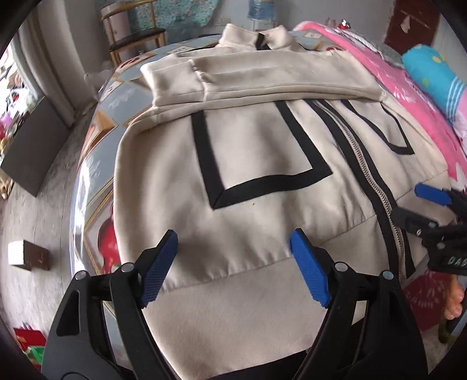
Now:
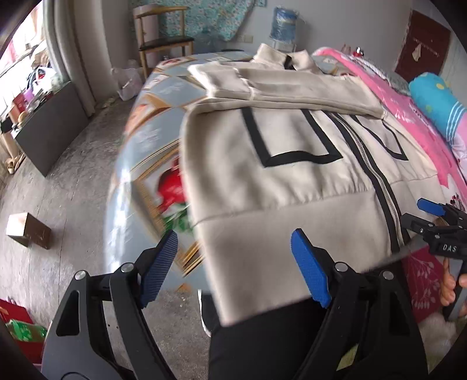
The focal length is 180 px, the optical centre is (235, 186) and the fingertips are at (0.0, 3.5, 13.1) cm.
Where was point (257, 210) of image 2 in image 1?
[197, 285]
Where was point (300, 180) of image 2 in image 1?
[262, 228]
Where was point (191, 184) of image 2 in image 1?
[120, 248]
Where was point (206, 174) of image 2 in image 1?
[139, 231]
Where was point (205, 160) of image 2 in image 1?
[139, 208]
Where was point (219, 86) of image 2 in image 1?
[165, 89]
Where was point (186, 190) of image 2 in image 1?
[119, 253]
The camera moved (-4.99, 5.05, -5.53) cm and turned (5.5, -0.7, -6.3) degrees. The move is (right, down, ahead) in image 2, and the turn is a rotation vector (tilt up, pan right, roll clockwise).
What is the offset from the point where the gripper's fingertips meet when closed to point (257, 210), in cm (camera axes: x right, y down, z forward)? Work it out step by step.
Match in image 1: (197, 285)
Lens distortion: too large to triangulate
Estimated depth ~ 15.8 cm
Right of the camera = (x - centre x) * depth / focal length = (257 - 235) * 15.8 / 180 = 1.9 cm
Down from the camera = (y - centre y) * depth / focal length = (210 - 186) * 15.8 / 180 = 2.1 cm
From the fingertips = (right, down, depth) - fingertips = (1.9, 2.1, 15.8) - (0.0, 3.5, 13.1) = (1.9, -1.4, 2.7) cm
Between the fingers? no
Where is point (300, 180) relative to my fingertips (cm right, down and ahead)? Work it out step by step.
Match in image 1: (262, 228)
Lens distortion: small
Without the rotation = (262, 228) rotated by (-5.5, 0.7, 6.3) degrees = (259, 250)
Disparity in y = 250 - 180 = 70 px
Pixels from centre = 250 - 186 = 64 px
Depth = (focal length * move down - pixels from centre * move ahead) / disparity = (180 * 5.05 - 64 * (-5.53)) / 70 = (909 - (-353.92)) / 70 = 1262.92 / 70 = 18.0 cm
Right of the camera ~ 6.8 cm
Down from the camera ~ -0.6 cm
From the fingertips = (right, down, depth) - fingertips = (6.8, -0.6, 18.0) - (0.0, 3.5, 13.1) = (6.8, -4.1, 4.9) cm
Between the fingers? no
